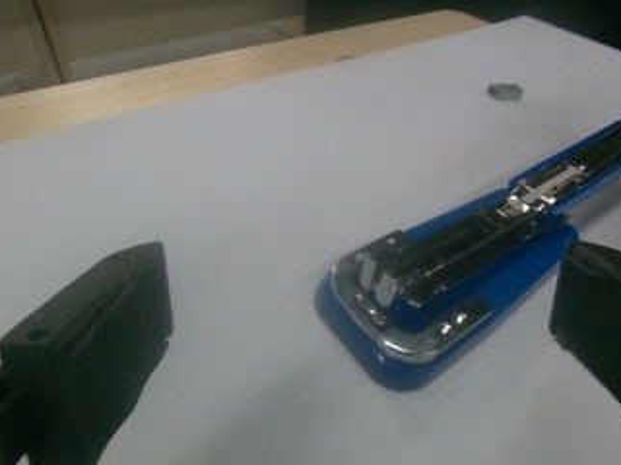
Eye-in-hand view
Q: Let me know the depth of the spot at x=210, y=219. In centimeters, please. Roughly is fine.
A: It's about 20 centimeters away.
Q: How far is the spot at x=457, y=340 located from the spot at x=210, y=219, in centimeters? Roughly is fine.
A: Straight line: 12 centimeters.
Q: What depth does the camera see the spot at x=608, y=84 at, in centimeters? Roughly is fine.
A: 37 centimeters, roughly.
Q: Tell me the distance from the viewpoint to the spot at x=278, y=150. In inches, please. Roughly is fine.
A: Approximately 10 inches.
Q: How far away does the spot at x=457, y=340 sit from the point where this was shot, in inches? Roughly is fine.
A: Maybe 6 inches.
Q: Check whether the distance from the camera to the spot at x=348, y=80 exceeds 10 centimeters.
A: Yes.
